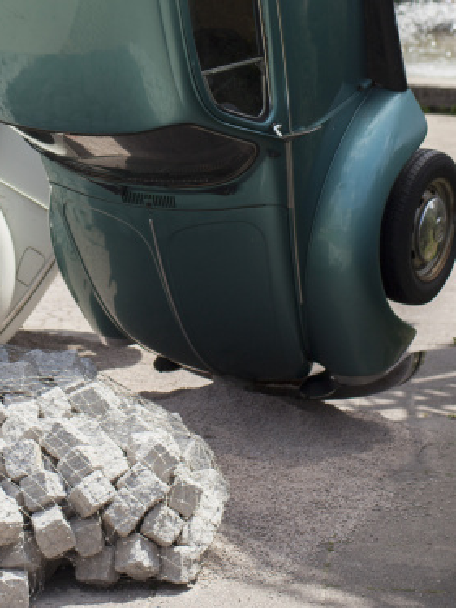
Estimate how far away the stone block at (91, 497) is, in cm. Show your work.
Edge pixels: (73, 510), (109, 480)
Real span ≈ 15.6 cm
Span in pixels = √((109 − 73)² + (510 − 480)²) = 47 px
Focal length ≈ 1240 px
Depth = focal length × real span ÷ span in pixels = 1240 × 15.6 ÷ 47 = 411.6 cm
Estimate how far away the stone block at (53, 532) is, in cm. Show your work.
Edge pixels: (43, 510), (63, 556)
Real span ≈ 16.6 cm
Span in pixels = √((63 − 43)² + (556 − 510)²) = 50 px
Depth = focal length × real span ÷ span in pixels = 1240 × 16.6 ÷ 50 = 411.7 cm
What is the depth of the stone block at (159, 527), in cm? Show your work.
Edge pixels: (146, 514), (179, 536)
Real span ≈ 13.4 cm
Span in pixels = √((179 − 146)² + (536 − 514)²) = 40 px
Depth = focal length × real span ÷ span in pixels = 1240 × 13.4 ÷ 40 = 415.4 cm
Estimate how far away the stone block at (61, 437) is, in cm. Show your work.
Edge pixels: (56, 421), (86, 445)
Real span ≈ 13.1 cm
Span in pixels = √((86 − 56)² + (445 − 421)²) = 38 px
Depth = focal length × real span ÷ span in pixels = 1240 × 13.1 ÷ 38 = 427.5 cm
